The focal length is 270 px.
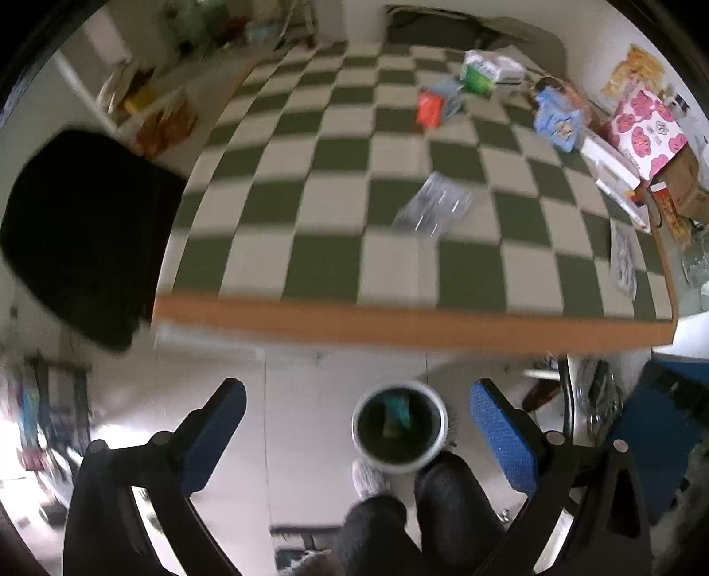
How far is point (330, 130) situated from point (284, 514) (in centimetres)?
114.7

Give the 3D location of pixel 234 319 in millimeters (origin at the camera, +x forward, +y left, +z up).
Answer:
(246, 118, -16)

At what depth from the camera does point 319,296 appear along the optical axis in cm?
24.7

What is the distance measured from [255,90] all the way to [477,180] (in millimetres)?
446

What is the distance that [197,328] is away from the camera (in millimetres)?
250

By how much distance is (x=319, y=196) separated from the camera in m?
0.281

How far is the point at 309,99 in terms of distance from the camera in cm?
34.8

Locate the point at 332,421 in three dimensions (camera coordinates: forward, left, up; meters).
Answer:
(0.870, 0.080, -0.407)

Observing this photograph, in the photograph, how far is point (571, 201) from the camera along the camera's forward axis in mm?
265

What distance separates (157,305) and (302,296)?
0.601ft

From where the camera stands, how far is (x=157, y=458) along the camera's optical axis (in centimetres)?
5.9

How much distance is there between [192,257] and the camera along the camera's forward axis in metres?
0.272

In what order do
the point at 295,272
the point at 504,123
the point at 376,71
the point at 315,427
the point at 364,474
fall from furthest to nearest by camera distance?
the point at 315,427 > the point at 364,474 > the point at 376,71 > the point at 504,123 > the point at 295,272

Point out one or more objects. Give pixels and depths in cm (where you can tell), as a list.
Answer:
- red packet (428, 107): 28.9 cm
- silver wrapper (434, 203): 26.9 cm
- checkered table (309, 248): 26.2 cm
- white-rimmed trash bin (399, 431): 76.9 cm
- blue bag (557, 116)
- pink flowered bag (645, 124)

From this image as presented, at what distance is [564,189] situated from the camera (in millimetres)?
271

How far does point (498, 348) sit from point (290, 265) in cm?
21.3

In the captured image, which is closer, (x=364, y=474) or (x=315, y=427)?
(x=364, y=474)
